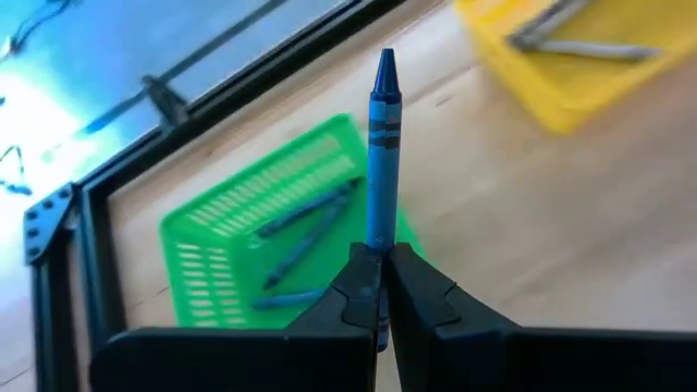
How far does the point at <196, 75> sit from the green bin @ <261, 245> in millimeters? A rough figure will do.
1725 millimetres
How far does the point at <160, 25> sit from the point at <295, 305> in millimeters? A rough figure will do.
2243 millimetres
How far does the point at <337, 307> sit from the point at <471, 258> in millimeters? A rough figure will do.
182 millimetres
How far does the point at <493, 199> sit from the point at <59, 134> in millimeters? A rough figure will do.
2424 millimetres
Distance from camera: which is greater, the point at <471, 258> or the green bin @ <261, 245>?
the green bin @ <261, 245>
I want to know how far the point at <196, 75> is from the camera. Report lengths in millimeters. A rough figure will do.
1721 millimetres
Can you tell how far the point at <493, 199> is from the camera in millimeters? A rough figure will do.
235 millimetres
